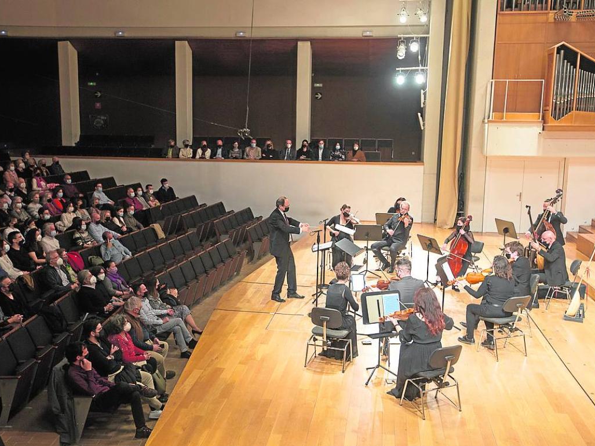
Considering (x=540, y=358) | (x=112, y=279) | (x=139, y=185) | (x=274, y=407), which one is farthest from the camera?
(x=139, y=185)

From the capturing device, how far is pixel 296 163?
13.7 meters

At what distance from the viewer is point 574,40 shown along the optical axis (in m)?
12.1

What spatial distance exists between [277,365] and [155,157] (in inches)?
373

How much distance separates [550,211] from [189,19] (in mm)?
9505

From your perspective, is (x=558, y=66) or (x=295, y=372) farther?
(x=558, y=66)

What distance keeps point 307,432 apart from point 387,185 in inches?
366

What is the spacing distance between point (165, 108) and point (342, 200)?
22.1 feet

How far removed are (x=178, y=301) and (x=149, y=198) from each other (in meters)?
5.49

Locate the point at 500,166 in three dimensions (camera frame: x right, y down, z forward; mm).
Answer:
(4331, -1203, 12868)

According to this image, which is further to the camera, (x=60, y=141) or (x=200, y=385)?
(x=60, y=141)

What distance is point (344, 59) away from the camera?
1554 cm

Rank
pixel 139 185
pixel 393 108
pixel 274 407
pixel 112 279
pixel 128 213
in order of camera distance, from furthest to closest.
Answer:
1. pixel 393 108
2. pixel 139 185
3. pixel 128 213
4. pixel 112 279
5. pixel 274 407

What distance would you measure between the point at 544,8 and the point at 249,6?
6.47 m

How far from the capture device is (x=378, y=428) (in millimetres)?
4870

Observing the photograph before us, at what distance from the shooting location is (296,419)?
5040 millimetres

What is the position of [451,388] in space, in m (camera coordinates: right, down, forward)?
(1.42, 1.53, 5.58)

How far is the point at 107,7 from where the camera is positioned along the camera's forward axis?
47.1 feet

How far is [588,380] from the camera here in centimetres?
568

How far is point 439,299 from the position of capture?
7.90 m

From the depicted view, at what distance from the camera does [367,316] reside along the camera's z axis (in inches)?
215

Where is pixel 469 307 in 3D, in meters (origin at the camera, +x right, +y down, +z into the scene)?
(1.82, 0.89, 6.38)

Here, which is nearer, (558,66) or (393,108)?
(558,66)
